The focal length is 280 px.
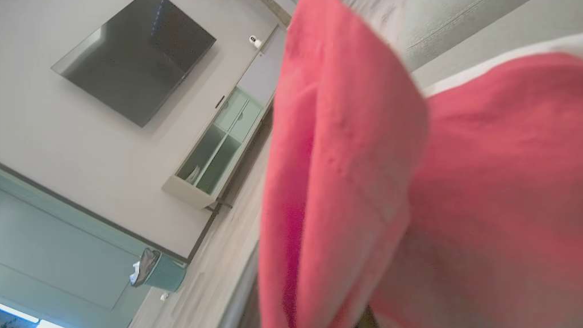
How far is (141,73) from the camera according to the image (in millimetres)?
2345

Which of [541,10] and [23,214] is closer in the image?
[541,10]

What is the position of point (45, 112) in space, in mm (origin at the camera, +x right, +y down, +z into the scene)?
(-1733, -361, 1963)

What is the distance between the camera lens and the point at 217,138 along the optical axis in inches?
90.25

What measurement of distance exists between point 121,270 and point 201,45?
7.386 feet

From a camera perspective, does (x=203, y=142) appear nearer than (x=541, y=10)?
No

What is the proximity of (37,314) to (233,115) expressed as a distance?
2303 mm

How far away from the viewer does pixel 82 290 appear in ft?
7.81

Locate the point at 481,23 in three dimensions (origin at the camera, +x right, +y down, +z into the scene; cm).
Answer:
(28.6, -21.3, 41.6)

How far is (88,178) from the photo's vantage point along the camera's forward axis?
1989mm

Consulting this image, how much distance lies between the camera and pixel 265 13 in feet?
11.20

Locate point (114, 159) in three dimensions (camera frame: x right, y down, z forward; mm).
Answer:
(-1328, -33, 2112)

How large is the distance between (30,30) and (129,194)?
141.9 centimetres

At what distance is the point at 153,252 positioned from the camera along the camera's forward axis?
2031mm

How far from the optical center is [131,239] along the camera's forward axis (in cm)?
204.2

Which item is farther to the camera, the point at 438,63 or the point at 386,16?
the point at 386,16

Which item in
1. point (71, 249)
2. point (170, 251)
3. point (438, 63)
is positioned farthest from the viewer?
point (71, 249)

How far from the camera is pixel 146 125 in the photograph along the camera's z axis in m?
2.31

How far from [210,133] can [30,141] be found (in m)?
1.19

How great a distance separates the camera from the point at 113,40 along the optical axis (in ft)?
7.54

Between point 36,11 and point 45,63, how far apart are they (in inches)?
18.08

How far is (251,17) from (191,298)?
9.847ft

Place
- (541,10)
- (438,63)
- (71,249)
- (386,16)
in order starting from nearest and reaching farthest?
1. (541,10)
2. (438,63)
3. (386,16)
4. (71,249)
